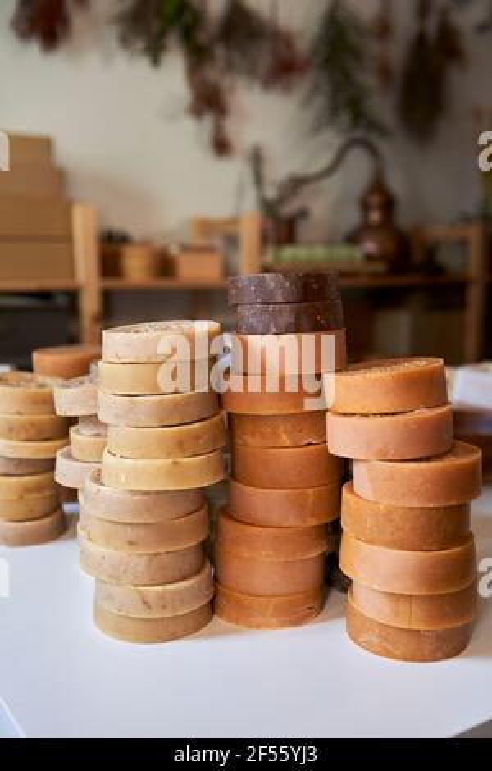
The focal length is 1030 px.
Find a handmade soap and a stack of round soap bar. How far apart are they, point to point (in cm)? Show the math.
Handmade soap: at (409, 568), depth ≈ 59.9 cm
Stack of round soap bar: at (154, 483), depth ≈ 62.3 cm
Gap in the image plane ≈ 15.8 cm
Depth gap = 62.3 - 59.9 = 2.4 cm
Total distance = √(gap in the image plane² + depth gap²) = √(15.8² + 2.4²) = 16.0 cm
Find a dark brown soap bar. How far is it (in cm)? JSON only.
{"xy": [284, 287], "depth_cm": 65.0}
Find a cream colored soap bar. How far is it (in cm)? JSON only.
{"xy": [163, 473], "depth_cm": 62.3}
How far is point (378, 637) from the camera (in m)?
0.612
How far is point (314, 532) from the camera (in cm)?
65.6
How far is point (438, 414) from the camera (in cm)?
61.0
